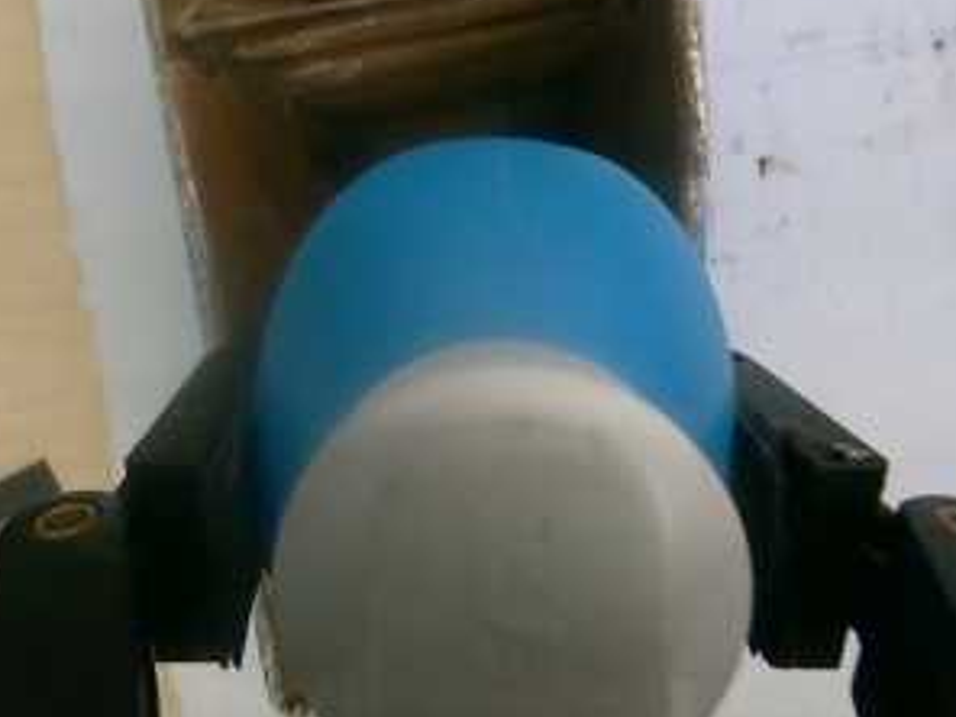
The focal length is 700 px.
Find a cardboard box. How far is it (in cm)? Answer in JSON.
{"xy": [350, 53], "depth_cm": 19.1}
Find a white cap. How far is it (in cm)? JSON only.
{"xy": [511, 573], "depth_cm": 5.6}
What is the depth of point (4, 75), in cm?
33.8
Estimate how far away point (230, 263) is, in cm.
15.8
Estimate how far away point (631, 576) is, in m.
0.055
